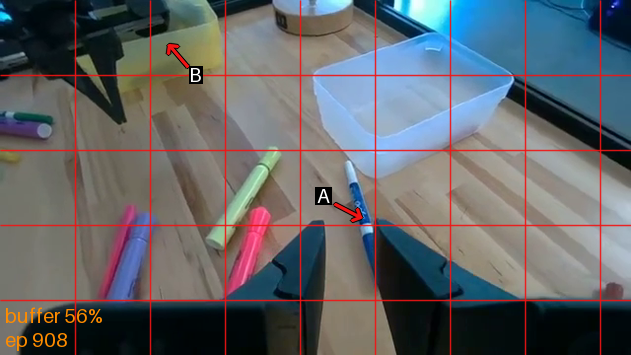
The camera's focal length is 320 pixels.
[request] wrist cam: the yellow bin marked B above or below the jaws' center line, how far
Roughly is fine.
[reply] Up 0.07 m.
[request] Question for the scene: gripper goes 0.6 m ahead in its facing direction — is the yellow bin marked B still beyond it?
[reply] No.
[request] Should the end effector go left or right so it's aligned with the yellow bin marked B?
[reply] Left.
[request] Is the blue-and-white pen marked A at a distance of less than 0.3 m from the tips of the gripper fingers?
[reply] Yes.
